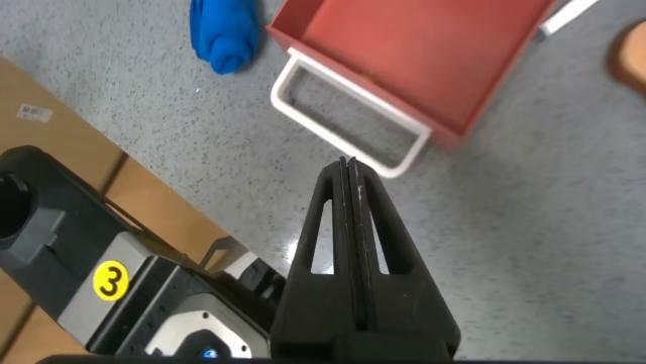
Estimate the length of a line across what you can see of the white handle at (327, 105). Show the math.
Actual size ≈ 14.9 cm
Opposite edges: (278, 77), (415, 157)
Size in pixels = √((415 − 278)² + (157 − 77)²) = 159 px
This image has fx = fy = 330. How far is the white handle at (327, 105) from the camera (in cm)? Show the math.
Distance from the camera = focal length × actual size / size in pixels = 330 × 14.9 / 159 = 30.9 cm
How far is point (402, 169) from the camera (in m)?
0.286
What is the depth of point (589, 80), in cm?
29.2
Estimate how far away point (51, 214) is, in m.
0.427
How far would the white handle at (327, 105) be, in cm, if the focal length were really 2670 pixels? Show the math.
Distance from the camera = focal length × actual size / size in pixels = 2670 × 14.9 / 159 = 250.2 cm
